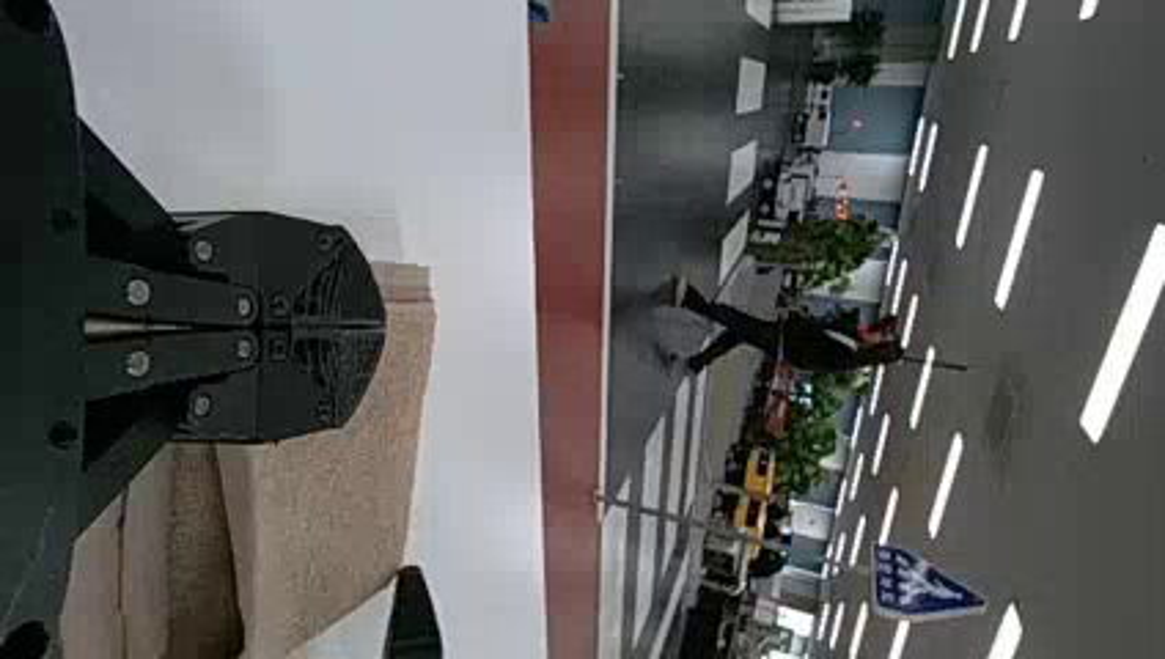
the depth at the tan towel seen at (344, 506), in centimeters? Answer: 30.5cm from the camera.
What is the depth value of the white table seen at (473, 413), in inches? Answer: Looks like 18.7in.
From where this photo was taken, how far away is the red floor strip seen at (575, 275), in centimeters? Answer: Around 286.3cm.
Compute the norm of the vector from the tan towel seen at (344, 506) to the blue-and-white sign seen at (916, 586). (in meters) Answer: Just about 3.308m.
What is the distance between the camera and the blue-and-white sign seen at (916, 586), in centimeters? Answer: I'd say 286.3cm.
